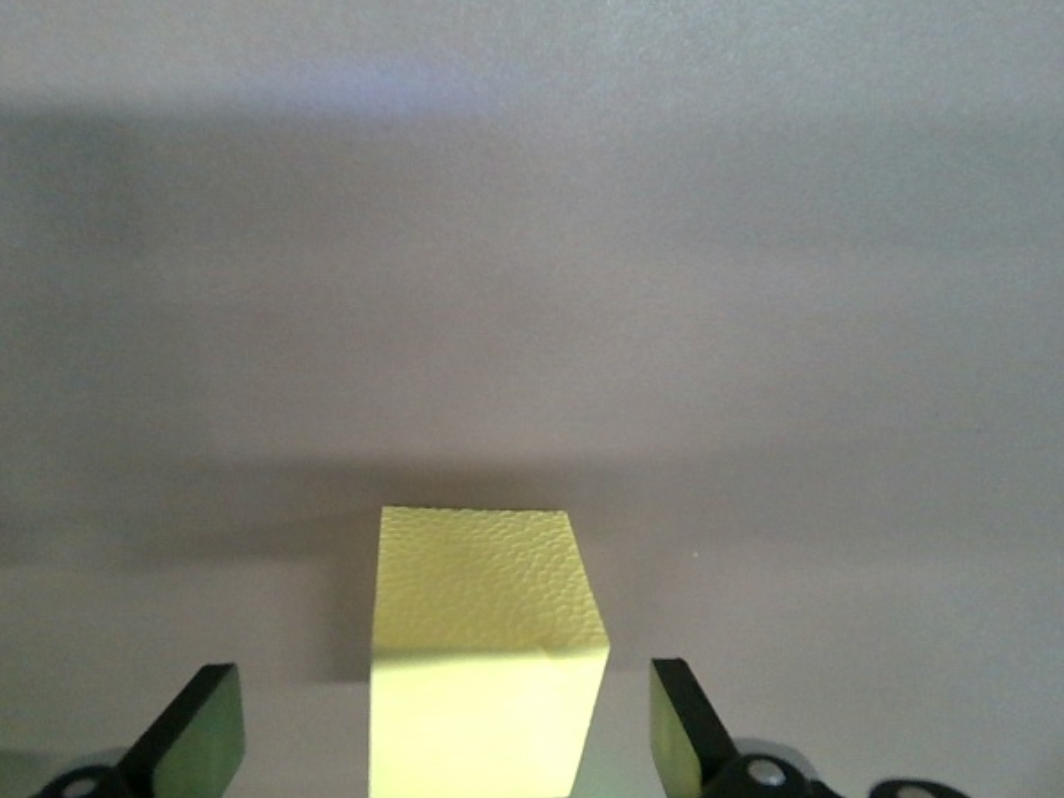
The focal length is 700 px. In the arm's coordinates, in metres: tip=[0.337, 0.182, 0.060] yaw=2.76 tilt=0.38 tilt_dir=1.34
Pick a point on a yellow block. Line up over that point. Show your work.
Yellow block: at (491, 644)
Spot straight below the gripper: (446, 630)
Offset right in the image ≈ 0.011 m
Offset up in the image ≈ -0.001 m
Image right, in the arm's axes = (cos(yaw), sin(yaw)) = (cos(2.76), sin(2.76)) = (-0.928, 0.372)
Image up, in the arm's axes = (-sin(yaw), cos(yaw)) = (-0.372, -0.928)
Move = offset right · image right + offset up · image up = 0.011 · (-0.928, 0.372) + (-0.001) · (-0.372, -0.928) = (-0.010, 0.005) m
Goal = tip + move = (0.337, 0.182) + (-0.010, 0.005) = (0.327, 0.187) m
Distance to move = √((-0.010)² + 0.005²) = 0.011 m
Lined up before the move (within 0.02 m)? 0.011 < 0.02, so yes
